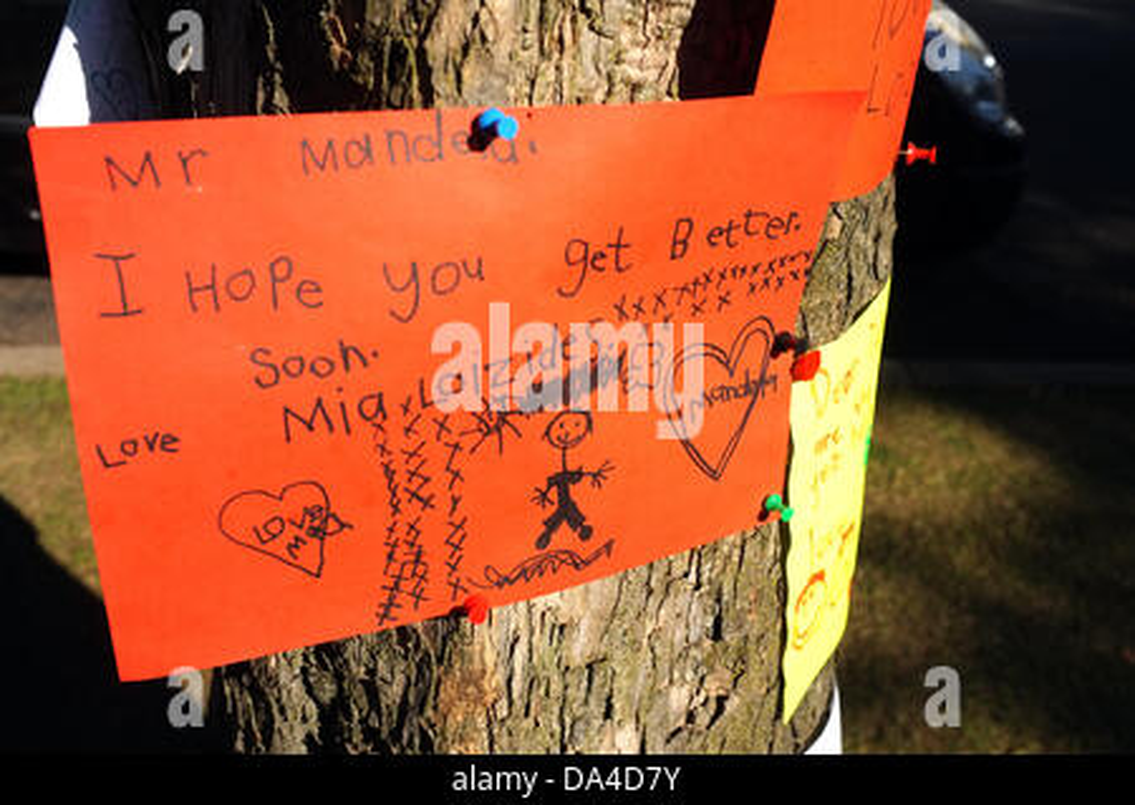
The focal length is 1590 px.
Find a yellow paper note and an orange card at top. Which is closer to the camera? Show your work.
Yellow paper note: pixel (828, 495), depth ≈ 70.5 cm
Orange card at top: pixel (419, 352), depth ≈ 56.2 cm
Depths: 56.2 < 70.5
Answer: orange card at top
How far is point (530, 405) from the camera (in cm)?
58.3
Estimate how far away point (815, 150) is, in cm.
59.3
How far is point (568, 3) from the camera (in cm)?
54.3
